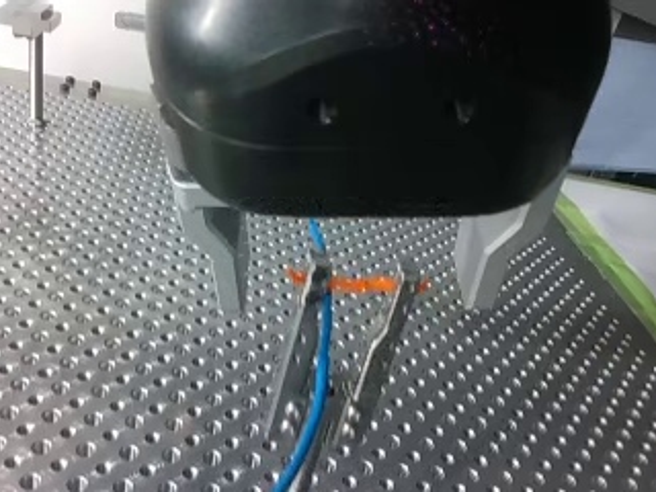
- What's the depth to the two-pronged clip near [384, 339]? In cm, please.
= 17.5
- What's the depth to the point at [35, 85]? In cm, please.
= 59.8
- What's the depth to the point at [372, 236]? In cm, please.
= 56.1
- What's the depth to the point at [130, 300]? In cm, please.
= 39.9
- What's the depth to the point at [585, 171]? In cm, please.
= 90.0
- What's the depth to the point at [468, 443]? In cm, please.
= 35.7
